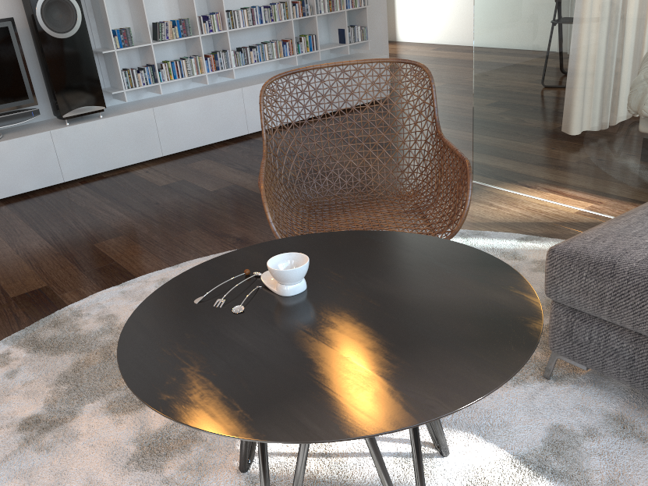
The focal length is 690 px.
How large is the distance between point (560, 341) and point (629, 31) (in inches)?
56.1

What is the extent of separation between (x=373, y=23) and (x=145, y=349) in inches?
189

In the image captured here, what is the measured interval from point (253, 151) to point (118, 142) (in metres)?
0.82

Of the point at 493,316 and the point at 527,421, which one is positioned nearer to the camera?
the point at 493,316

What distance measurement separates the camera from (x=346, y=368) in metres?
1.19

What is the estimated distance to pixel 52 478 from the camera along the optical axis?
169cm

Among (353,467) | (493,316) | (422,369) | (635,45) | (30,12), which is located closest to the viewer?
(422,369)

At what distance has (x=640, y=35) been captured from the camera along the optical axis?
2615 mm

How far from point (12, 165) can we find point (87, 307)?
1765 millimetres

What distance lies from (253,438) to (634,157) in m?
2.27

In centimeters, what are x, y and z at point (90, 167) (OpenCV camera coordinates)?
(-141, -45, 423)

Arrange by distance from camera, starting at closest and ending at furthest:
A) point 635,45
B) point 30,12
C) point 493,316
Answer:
point 493,316
point 635,45
point 30,12

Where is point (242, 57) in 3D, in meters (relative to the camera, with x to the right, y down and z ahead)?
(-0.55, -1.25, 4.81)

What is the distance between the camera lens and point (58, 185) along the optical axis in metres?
4.19

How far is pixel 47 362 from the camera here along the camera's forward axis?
223 centimetres

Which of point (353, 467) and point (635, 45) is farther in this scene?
point (635, 45)

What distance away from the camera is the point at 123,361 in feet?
4.23

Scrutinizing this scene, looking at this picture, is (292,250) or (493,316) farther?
(292,250)

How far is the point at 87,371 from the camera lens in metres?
2.16

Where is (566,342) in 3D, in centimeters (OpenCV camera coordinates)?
(63, 26, 179)

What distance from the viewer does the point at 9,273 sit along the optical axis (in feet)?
9.80

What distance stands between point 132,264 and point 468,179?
4.85 feet

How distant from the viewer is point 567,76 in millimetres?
2909
